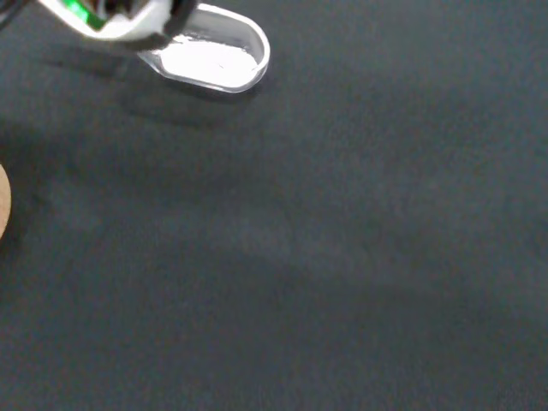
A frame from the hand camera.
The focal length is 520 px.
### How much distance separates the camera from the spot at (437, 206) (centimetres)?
Depth: 22.6 cm.

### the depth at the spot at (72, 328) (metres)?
I'd say 0.199 m.

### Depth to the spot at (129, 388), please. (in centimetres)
Roughly 19.0 cm.

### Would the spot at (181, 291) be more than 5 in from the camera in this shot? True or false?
true

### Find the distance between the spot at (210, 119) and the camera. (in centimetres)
Maybe 24.2 cm.

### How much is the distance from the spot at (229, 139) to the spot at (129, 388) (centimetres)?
Somewhere around 11.2 cm.

